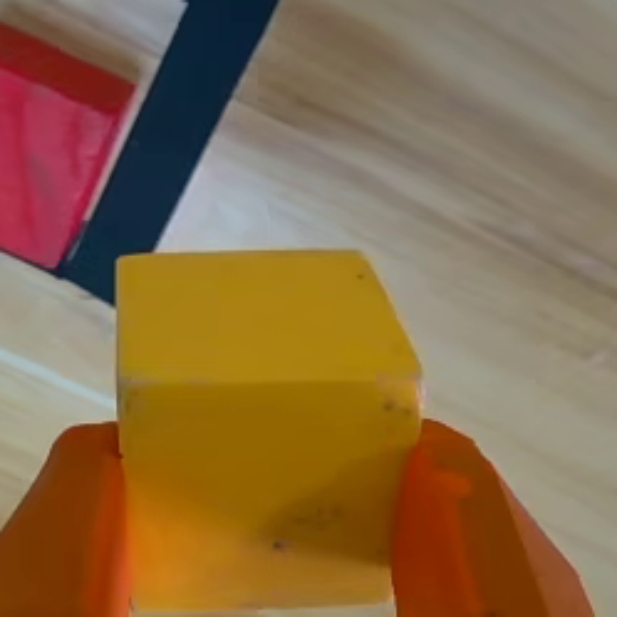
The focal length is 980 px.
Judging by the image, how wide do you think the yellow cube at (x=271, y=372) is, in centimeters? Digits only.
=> 4.0
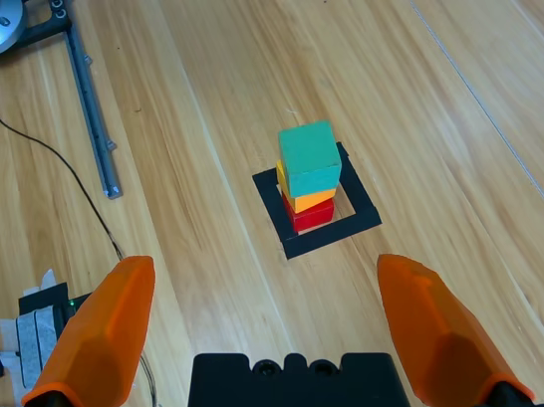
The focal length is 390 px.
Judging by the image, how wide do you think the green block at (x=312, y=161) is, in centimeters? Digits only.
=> 4.2
